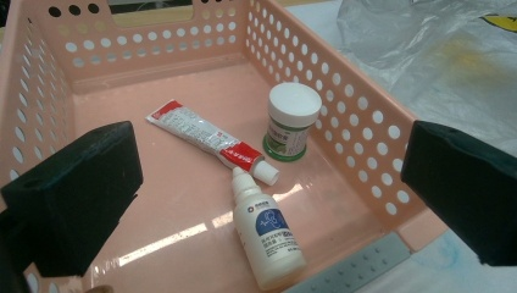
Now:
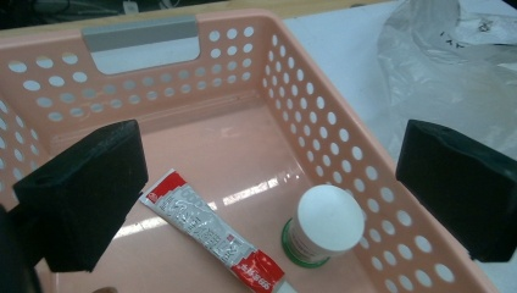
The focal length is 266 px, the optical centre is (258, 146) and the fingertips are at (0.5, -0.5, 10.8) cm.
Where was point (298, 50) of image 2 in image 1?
[269, 1]
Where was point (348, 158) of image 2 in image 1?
[309, 66]
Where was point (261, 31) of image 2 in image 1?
out of view
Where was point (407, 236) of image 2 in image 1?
[353, 104]
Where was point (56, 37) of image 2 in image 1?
out of view
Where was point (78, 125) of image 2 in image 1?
[95, 72]
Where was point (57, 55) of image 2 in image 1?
[84, 4]
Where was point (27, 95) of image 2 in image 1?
[59, 39]
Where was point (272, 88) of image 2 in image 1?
[253, 43]
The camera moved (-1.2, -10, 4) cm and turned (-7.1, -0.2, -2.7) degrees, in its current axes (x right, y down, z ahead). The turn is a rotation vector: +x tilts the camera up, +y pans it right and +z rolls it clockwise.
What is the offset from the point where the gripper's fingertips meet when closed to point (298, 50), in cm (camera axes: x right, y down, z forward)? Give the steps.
Same point in image 1: (269, 1)
Lens distortion: small
Corrected for the turn = (269, 1) rotated by (7.1, 0.2, 2.7) degrees = (279, -44)
Disparity in y = -44 − 50 = -94 px
Pixels from centre = -44 − 146 = -190 px
Depth = (focal length × move down − pixels from centre × move ahead) / disparity = (266 × (-10) − (-190) × 4) / (-94) = (-2660 − (-760)) / (-94) = -1900 / (-94) = 20.2 cm
Right of the camera = (x − centre x) × depth / focal length = (298 − 258) × 20.2 / 266 = 3.0 cm
Down from the camera = (y − centre y) × depth / focal length = (50 − 146) × 20.2 / 266 = -7.3 cm
Offset = (right, down, depth) − fingertips = (3.0, -7.3, 20.2) − (0.5, -0.5, 10.8) = (2.5, -6.8, 9.4) cm
Between the fingers? no
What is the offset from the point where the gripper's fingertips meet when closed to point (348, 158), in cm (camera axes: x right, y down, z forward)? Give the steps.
Same point in image 1: (309, 66)
Lens distortion: small
Corrected for the turn = (309, 66) rotated by (7.1, 0.2, 2.7) degrees = (317, 31)
Disparity in y = 31 − 158 = -127 px
Pixels from centre = 31 − 146 = -115 px
Depth = (focal length × move down − pixels from centre × move ahead) / disparity = (266 × (-10) − (-115) × 4) / (-127) = (-2660 − (-460)) / (-127) = -2200 / (-127) = 17.3 cm
Right of the camera = (x − centre x) × depth / focal length = (348 − 258) × 17.3 / 266 = 5.9 cm
Down from the camera = (y − centre y) × depth / focal length = (158 − 146) × 17.3 / 266 = 0.8 cm
Offset = (right, down, depth) − fingertips = (5.9, 0.8, 17.3) − (0.5, -0.5, 10.8) = (5.4, 1.3, 6.5) cm
Between the fingers? no
